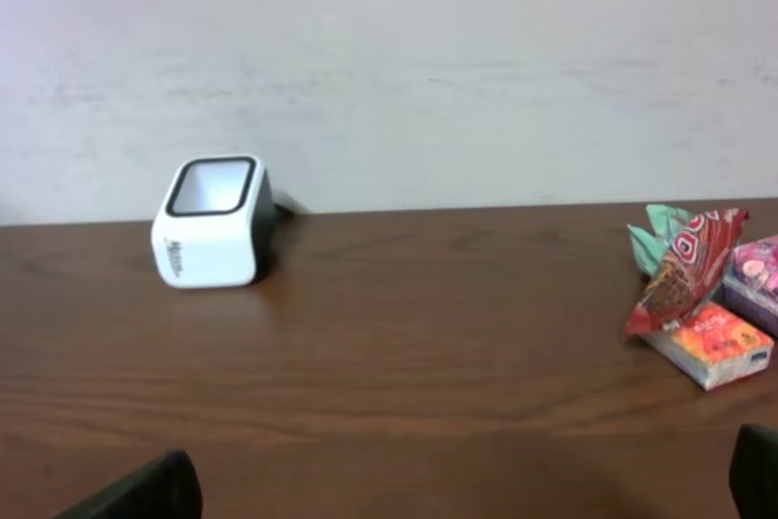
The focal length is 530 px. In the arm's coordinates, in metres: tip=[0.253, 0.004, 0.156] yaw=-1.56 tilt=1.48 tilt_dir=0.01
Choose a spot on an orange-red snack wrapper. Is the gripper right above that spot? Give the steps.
Orange-red snack wrapper: at (692, 269)
Spot straight below the gripper: below the picture
Gap right in the picture ≈ 0.170 m
Gap up in the picture ≈ 0.275 m
Picture right, in the arm's axes = (cos(yaw), sin(yaw)) = (cos(-1.56), sin(-1.56)) = (0.011, -1.000)
Picture up, in the arm's axes = (-sin(yaw), cos(yaw)) = (1.000, 0.011)
Move = gap right × picture right + gap up × picture up = 0.170 × (0.011, -1.000) + 0.275 × (1.000, 0.011) = (0.277, -0.167) m
Target = tip + move = (0.253, 0.004) + (0.277, -0.167) = (0.530, -0.163) m
Length of the move = √(0.277² + (-0.167)²) = 0.323 m
Lined up (within 0.02 m)? 0.323 ≥ 0.02, so no
